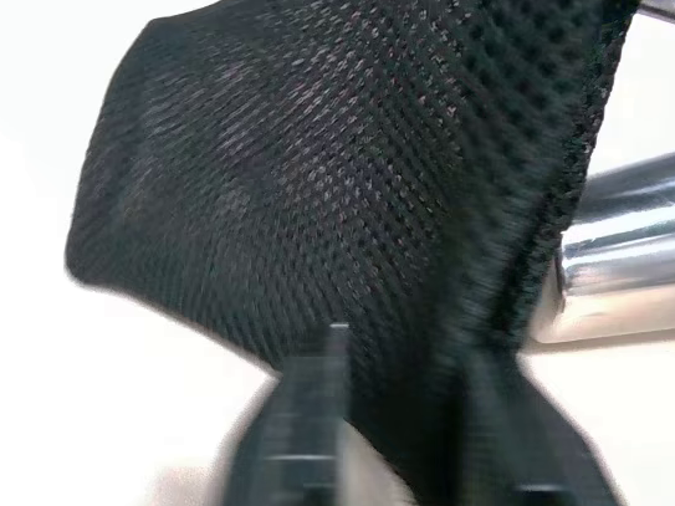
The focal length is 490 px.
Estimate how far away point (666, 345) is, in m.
0.127
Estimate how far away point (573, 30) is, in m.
0.073
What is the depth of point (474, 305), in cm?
8.0
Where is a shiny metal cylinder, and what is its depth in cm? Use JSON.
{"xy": [648, 259], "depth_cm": 10.9}
